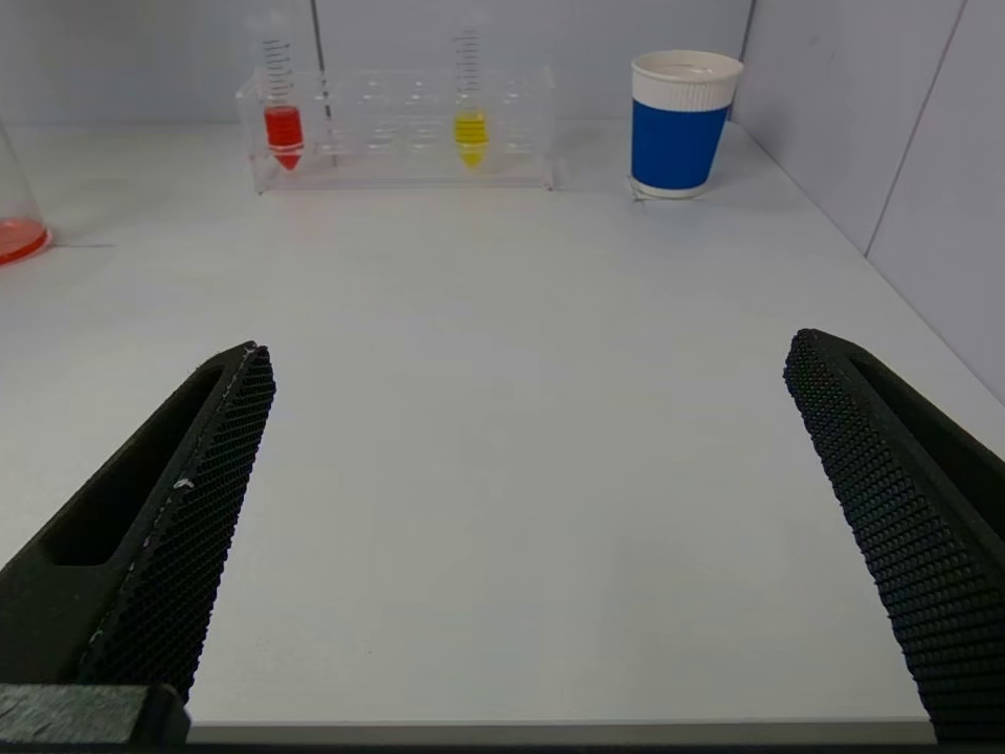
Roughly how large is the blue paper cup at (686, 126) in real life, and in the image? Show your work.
Real size ~ 11.1 cm
Edges: (685, 197), (688, 51)
Size in pixels = sqrt((688 - 685)**2 + (197 - 51)**2) = 146 px
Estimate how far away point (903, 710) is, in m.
0.209
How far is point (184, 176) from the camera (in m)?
0.561
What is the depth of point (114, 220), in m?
0.496
